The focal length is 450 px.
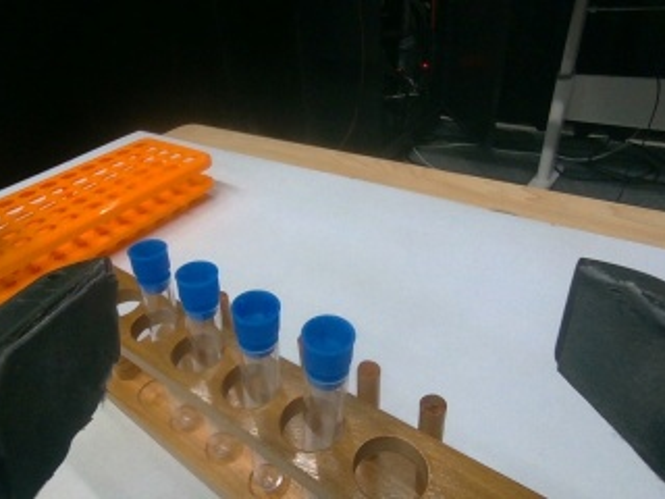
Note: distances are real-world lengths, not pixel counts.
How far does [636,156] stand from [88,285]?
2.18 meters

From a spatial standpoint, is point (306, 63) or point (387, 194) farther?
point (306, 63)

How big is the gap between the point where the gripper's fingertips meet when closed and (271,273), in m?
0.26

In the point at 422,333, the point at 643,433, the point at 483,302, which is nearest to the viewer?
the point at 643,433

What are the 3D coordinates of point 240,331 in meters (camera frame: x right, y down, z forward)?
(-0.030, 0.027, 0.145)

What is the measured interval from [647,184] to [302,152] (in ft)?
5.15

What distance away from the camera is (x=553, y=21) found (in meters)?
1.87

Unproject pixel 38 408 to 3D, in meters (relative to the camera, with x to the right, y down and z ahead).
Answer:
(-0.042, 0.023, 0.061)

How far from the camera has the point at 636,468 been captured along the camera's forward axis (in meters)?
0.23

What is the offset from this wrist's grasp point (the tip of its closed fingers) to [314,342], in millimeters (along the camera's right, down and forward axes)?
(-4, 22, 28)

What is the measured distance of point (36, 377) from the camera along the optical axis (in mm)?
61

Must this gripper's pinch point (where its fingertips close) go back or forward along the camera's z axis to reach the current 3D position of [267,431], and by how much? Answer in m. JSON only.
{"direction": "forward", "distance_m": 0.042}

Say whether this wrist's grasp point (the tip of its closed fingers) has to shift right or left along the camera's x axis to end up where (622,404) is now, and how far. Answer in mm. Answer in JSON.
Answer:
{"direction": "right", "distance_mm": 50}

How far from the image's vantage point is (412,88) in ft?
6.47

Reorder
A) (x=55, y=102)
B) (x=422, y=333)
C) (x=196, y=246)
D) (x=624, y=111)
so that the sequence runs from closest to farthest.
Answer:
1. (x=422, y=333)
2. (x=196, y=246)
3. (x=55, y=102)
4. (x=624, y=111)

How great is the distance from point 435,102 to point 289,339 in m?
2.08

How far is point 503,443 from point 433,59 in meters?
2.14

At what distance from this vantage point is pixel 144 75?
4.370 feet

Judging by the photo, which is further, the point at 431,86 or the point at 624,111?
the point at 431,86

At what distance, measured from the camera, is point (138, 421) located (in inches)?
9.83

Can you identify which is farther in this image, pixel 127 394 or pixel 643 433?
pixel 127 394

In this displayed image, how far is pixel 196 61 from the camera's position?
154.1cm

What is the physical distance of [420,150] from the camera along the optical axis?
6.878 ft

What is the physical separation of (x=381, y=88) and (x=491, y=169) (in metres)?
0.57

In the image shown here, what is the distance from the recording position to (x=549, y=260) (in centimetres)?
36.2

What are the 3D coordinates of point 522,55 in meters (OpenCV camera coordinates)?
(0.807, -0.832, 2.004)

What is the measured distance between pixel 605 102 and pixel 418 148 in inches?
30.01
